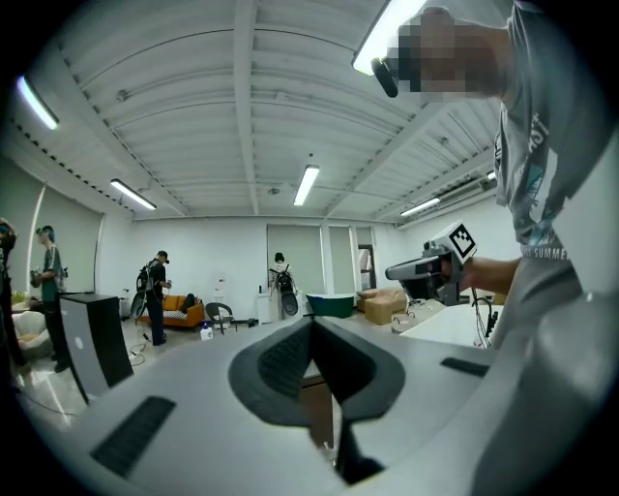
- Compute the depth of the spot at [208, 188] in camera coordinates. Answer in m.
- Roughly 2.37 m.
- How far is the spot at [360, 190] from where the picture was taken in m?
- The depth is 2.96 m.
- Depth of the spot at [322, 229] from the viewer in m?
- Roughly 4.19 m.
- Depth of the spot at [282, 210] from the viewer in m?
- The camera is 3.64 m from the spot at [282, 210].
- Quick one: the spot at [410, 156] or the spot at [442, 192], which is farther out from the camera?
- the spot at [442, 192]
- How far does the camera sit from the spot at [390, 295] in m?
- Around 2.90 m.
